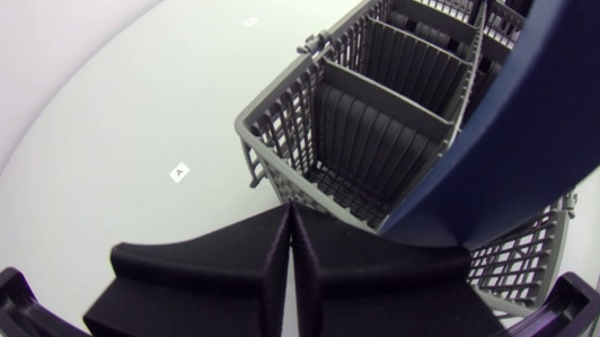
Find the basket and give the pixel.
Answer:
(380, 116)

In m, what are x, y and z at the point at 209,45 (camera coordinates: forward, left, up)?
(0.296, 0.121, 0.162)

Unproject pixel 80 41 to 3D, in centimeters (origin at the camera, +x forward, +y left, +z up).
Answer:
(30.4, 41.8, 22.8)

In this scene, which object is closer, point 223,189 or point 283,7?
point 223,189

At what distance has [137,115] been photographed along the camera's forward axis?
255 millimetres

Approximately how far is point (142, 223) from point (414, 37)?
10.26 inches

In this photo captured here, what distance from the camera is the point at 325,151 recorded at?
0.555ft

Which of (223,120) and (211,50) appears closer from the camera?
(223,120)

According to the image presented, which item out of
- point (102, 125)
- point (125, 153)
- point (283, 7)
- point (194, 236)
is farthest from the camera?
point (283, 7)

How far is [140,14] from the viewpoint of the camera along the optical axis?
382mm

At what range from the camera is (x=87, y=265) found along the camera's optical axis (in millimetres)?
181

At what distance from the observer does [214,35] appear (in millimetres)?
306

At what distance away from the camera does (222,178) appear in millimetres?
215

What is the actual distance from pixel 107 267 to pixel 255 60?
0.278 metres

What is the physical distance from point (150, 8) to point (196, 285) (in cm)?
58.0

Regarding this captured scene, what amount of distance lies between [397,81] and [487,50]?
0.283 ft

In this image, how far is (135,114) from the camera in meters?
0.256

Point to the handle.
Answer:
[572,105]

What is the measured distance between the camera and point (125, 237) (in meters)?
0.194
